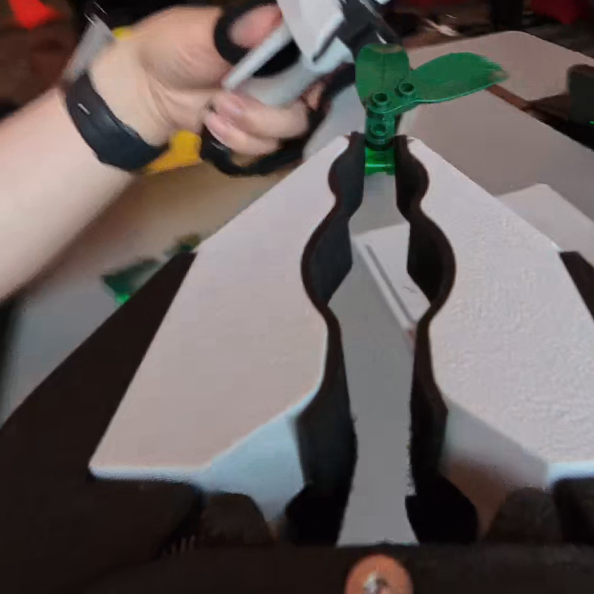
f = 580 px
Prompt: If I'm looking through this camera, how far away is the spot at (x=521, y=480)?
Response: 6.7cm.

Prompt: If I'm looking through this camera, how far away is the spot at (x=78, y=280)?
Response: 47.9cm.

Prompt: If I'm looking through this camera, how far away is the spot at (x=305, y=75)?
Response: 27.7cm.

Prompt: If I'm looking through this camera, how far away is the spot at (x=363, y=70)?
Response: 15.3cm.

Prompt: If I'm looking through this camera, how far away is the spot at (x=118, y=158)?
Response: 34.1cm.

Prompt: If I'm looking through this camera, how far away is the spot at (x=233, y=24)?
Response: 25.2cm.

